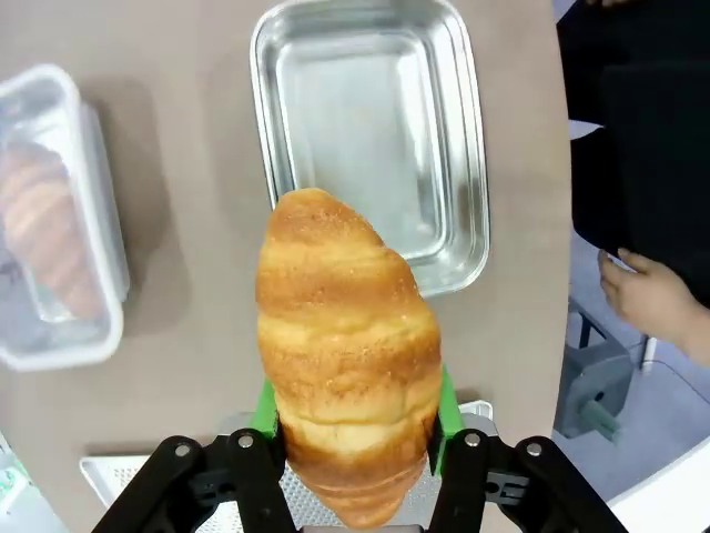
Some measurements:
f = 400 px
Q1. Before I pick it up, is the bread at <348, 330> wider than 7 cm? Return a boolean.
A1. false

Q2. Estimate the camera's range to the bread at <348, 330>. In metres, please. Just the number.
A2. 0.101

